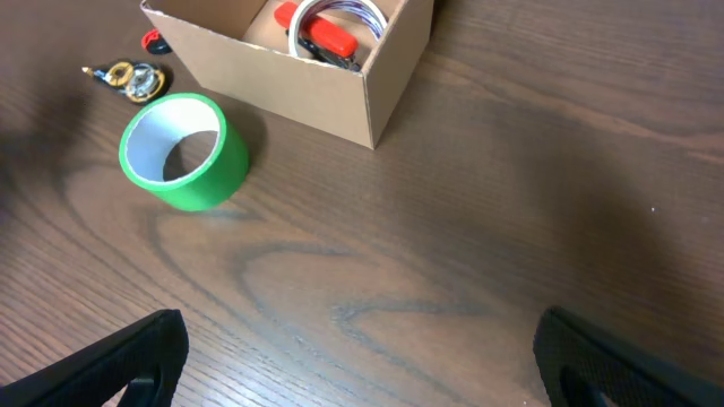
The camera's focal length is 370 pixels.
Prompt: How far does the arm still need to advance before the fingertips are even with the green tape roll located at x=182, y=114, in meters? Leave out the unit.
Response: 0.252

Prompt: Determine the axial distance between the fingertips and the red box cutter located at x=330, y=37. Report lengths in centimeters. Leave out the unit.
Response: 28.0

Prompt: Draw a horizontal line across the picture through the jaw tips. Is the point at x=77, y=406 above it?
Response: no

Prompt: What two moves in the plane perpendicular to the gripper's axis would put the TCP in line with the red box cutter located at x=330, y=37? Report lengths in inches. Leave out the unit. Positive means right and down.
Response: (-1.0, -2.7)

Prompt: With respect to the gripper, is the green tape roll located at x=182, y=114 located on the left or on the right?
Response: left

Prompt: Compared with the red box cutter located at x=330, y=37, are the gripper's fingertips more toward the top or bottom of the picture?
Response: bottom

